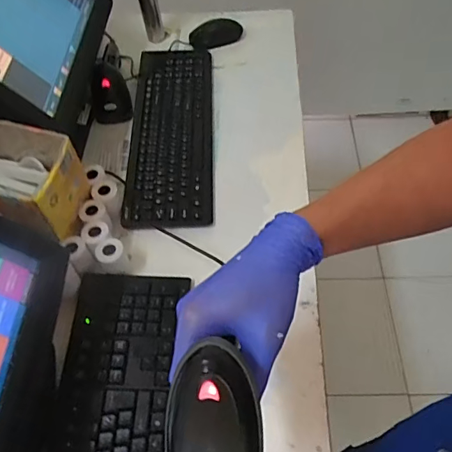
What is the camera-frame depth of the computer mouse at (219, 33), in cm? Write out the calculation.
Edges: (188, 40), (242, 27)
True size across the line of sight ≈ 11.3 cm
Size in the image = √((242 − 188)² + (40 − 27)²) = 56 px
Focal length ≈ 460 px
Distance = focal length × true size ÷ size in the image = 460 × 11.3 ÷ 56 = 92.8 cm
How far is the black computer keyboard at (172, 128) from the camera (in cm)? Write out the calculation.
Edges: (168, 50), (168, 228)
True size across the line of sight ≈ 30.3 cm
Size in the image = 228 − 50 = 178 px
Distance = focal length × true size ÷ size in the image = 460 × 30.3 ÷ 178 = 78.3 cm
